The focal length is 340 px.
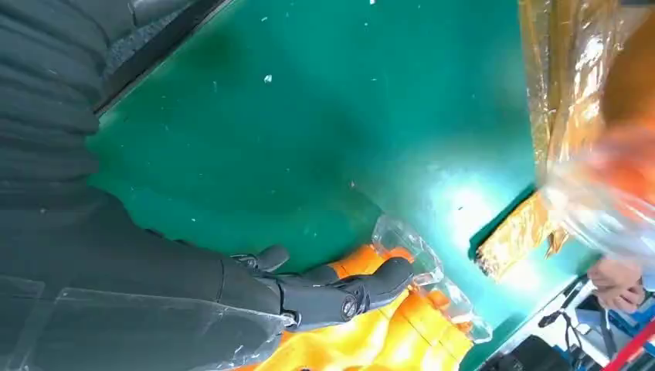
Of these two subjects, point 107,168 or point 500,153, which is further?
point 500,153

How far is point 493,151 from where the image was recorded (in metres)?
0.306

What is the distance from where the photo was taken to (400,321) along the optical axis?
31.2cm

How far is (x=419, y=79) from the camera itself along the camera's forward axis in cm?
21.6

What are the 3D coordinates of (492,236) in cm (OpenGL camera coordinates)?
(19.3, -5.8, -39.1)

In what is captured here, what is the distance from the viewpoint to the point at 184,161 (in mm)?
168

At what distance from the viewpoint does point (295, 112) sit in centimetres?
18.5

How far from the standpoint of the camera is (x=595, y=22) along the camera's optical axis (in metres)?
0.265

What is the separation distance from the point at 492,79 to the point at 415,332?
9.01 inches

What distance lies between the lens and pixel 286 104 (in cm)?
17.9

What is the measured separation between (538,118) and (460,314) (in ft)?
0.655

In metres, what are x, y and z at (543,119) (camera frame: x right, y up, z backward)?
(0.204, 0.065, -0.314)

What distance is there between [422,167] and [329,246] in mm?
97

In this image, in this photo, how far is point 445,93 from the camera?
0.234 metres

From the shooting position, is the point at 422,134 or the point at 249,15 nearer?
the point at 249,15

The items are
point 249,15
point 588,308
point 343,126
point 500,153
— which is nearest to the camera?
point 249,15

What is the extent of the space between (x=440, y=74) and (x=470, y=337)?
1.074 feet

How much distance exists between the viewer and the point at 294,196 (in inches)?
8.54

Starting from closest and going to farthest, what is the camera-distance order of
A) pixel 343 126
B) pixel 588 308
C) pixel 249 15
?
pixel 249 15
pixel 343 126
pixel 588 308

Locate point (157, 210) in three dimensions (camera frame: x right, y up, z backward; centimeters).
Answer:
(-9.0, -1.2, -17.5)

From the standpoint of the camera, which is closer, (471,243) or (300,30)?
(300,30)

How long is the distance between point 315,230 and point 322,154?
0.062 meters

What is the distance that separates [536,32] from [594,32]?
0.223 ft
